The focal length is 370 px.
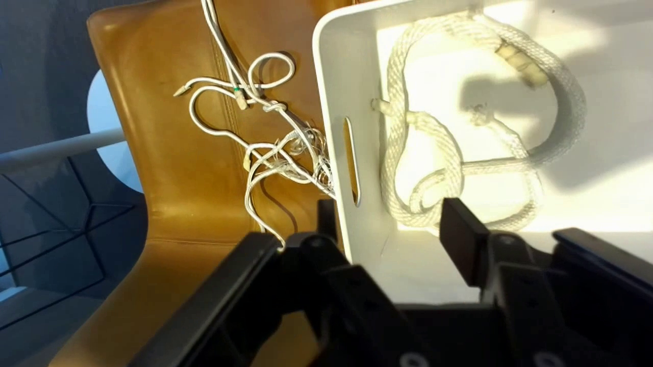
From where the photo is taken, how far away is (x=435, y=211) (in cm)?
47.8

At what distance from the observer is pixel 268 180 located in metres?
0.59

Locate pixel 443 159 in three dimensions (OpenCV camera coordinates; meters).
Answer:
(0.145, -0.029, 0.460)

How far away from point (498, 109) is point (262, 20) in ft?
1.06

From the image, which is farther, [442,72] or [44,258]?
[44,258]

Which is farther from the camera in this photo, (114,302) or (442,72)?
(114,302)

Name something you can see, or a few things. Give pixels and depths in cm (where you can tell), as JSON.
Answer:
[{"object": "white bin", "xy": [352, 76], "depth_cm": 38.2}, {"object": "thick white rope", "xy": [571, 101]}]

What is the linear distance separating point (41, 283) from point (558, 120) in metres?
2.74

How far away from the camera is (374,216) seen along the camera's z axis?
1.506ft

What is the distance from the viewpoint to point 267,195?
1.961ft

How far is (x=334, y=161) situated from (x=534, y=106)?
0.24 meters

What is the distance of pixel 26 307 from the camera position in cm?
203.1

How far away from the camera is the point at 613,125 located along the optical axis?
1.275 ft

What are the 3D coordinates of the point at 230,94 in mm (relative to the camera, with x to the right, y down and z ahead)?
(-142, -134, 560)

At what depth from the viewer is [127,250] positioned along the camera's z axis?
73.62 inches

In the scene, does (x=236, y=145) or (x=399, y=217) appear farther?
(x=236, y=145)

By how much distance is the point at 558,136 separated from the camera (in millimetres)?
406

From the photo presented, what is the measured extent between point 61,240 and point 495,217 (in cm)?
229.0
